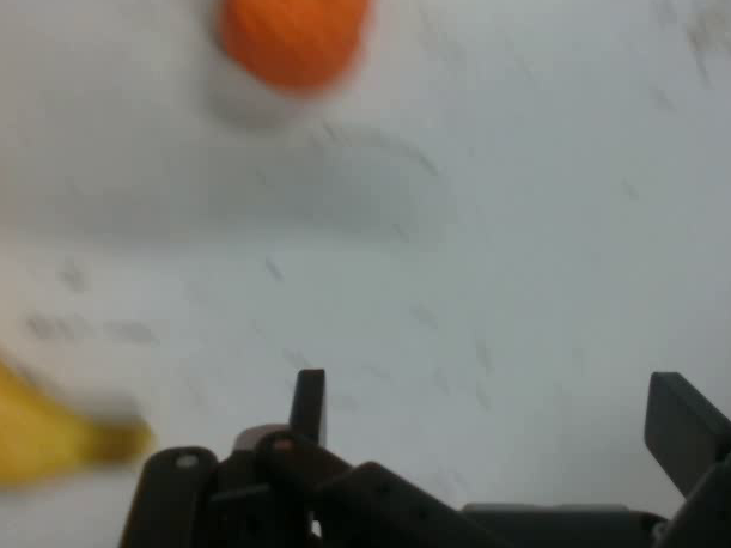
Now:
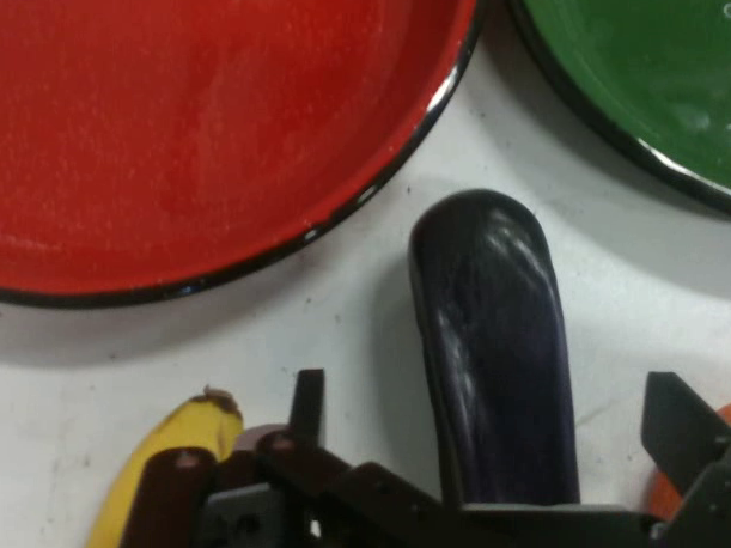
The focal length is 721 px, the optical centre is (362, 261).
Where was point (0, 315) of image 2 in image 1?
out of view
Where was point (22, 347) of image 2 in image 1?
out of view
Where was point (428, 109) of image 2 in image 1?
out of view
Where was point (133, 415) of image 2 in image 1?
out of view
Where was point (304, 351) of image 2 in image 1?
out of view
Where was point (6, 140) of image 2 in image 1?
out of view
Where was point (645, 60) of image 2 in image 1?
out of view
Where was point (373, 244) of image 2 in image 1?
out of view
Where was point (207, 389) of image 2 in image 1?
out of view
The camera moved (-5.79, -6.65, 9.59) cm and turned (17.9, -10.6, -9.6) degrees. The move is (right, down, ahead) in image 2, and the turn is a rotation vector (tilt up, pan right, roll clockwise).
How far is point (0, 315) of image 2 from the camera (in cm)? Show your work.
Match in image 1: out of view, so can't triangulate
Depth by eye ≈ 23.8 cm
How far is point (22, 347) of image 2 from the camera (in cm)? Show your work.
Match in image 1: out of view, so can't triangulate
Depth by eye ≈ 23.5 cm
